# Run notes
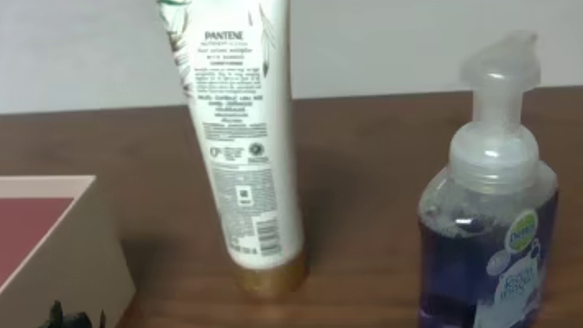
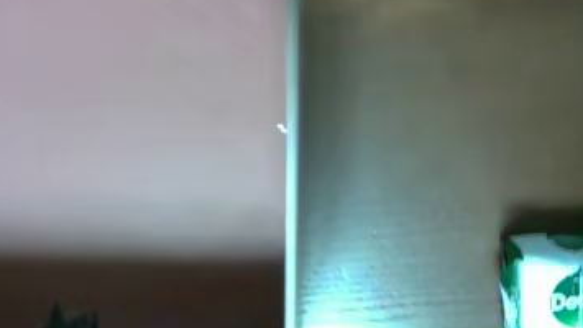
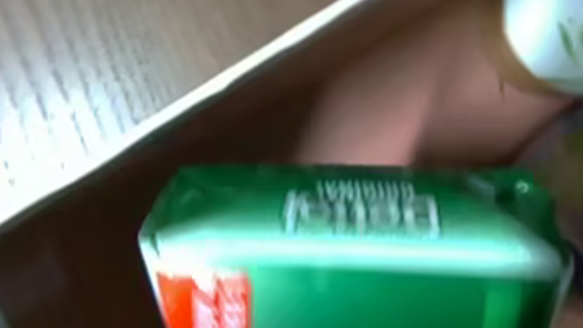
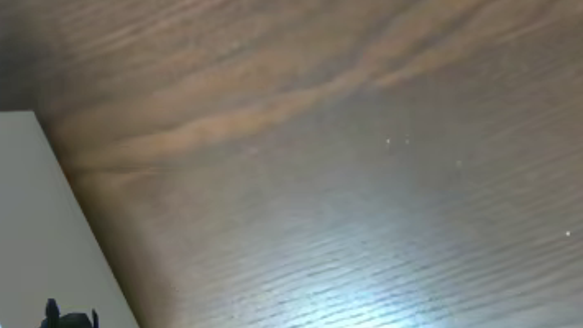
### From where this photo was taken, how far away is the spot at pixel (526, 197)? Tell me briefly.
28.7 centimetres from the camera.

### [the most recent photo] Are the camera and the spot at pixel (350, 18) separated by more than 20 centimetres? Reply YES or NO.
YES.

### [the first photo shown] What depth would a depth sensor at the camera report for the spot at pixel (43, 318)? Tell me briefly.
About 27.5 centimetres.

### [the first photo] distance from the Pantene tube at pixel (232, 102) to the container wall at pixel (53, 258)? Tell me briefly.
It comes to 12.0 centimetres.

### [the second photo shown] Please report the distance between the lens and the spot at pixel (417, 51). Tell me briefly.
Roughly 22.0 centimetres from the viewpoint.

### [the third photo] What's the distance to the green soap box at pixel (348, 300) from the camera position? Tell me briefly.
Its depth is about 6.2 centimetres.

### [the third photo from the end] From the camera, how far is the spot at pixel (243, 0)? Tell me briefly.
Maybe 21.9 centimetres.

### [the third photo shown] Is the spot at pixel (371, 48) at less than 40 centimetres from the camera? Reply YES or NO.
YES.

